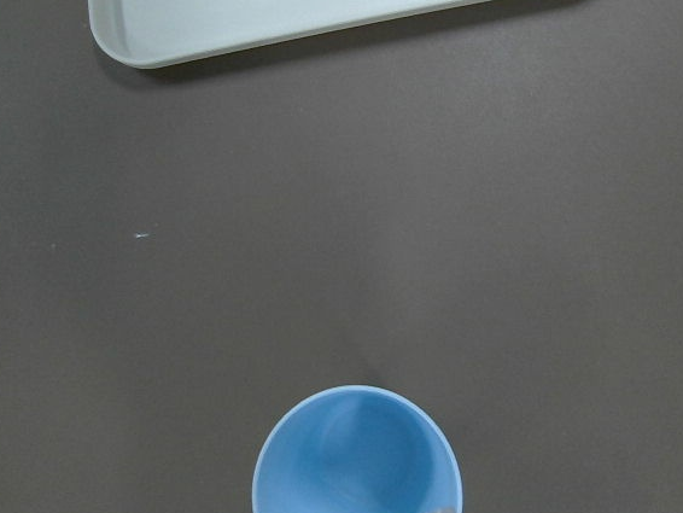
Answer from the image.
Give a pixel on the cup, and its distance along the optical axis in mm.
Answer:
<355, 454>, 273 mm
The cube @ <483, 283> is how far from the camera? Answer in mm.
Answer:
I can't find the cube in this picture.
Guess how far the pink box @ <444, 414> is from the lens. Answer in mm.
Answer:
I can't spot any pink box.
